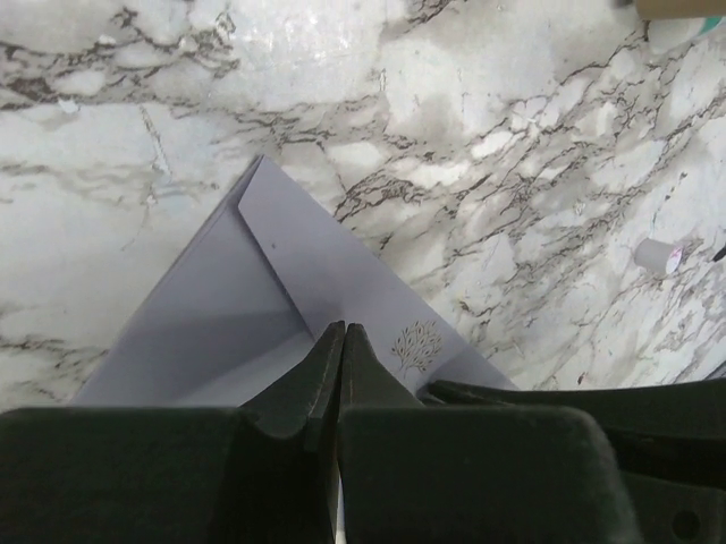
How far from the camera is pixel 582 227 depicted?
25.0 cm

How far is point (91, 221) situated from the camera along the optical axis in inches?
4.43

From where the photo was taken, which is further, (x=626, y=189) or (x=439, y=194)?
(x=626, y=189)

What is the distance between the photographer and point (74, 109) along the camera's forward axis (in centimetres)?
10.3

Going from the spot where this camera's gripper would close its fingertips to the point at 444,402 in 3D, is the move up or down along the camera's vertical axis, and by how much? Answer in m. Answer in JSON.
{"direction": "down", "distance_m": 0.041}

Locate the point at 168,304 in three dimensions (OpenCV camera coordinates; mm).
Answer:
(-59, 8, 131)

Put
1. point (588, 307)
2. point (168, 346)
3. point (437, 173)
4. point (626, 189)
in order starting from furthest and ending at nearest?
point (588, 307) > point (626, 189) > point (437, 173) > point (168, 346)

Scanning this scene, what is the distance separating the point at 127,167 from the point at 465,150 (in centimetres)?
12.2

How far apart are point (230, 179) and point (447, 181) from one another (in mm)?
88

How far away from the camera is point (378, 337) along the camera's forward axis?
7.28 inches

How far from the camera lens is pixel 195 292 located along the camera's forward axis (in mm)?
135

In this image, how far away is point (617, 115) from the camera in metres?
0.233

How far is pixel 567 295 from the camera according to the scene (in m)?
0.267

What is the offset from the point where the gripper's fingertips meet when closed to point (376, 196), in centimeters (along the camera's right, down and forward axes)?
(1.0, -4.8, 1.2)

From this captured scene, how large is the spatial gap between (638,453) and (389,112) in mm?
147

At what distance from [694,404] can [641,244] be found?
0.196 meters

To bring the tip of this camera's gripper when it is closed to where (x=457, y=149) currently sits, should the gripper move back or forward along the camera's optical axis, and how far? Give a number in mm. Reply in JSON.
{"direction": "forward", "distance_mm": 27}

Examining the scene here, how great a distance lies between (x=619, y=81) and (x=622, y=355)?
219mm

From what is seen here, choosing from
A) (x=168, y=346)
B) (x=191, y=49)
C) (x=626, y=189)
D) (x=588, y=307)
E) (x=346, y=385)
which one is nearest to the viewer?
(x=346, y=385)

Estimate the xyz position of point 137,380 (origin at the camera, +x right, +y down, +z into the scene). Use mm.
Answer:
(-69, 31, 133)

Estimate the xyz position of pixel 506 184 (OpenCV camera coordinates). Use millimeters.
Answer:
(63, -42, 200)

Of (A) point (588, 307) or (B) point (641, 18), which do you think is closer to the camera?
(B) point (641, 18)

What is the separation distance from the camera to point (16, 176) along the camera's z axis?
101 millimetres

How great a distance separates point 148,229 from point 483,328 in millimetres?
165

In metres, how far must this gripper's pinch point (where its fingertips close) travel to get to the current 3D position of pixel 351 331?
0.014

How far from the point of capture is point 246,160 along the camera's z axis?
0.130 metres

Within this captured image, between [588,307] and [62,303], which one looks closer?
[62,303]
